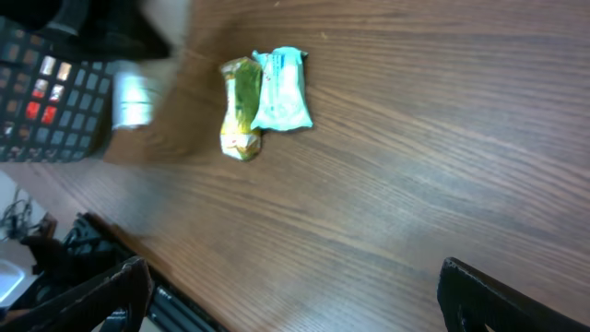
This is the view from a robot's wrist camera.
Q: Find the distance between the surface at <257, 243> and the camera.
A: 42.5 centimetres.
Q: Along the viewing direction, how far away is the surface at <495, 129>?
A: 32.1 centimetres.
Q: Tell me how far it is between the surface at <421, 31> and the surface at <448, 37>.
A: 3.2 centimetres.
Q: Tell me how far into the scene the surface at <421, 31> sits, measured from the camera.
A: 36.6 centimetres.
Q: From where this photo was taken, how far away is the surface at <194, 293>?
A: 46.0 centimetres.
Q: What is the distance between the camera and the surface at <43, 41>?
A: 42.9 centimetres.
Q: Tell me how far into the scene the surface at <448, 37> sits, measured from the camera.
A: 35.2 centimetres.
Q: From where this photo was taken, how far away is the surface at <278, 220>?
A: 41.5 centimetres.
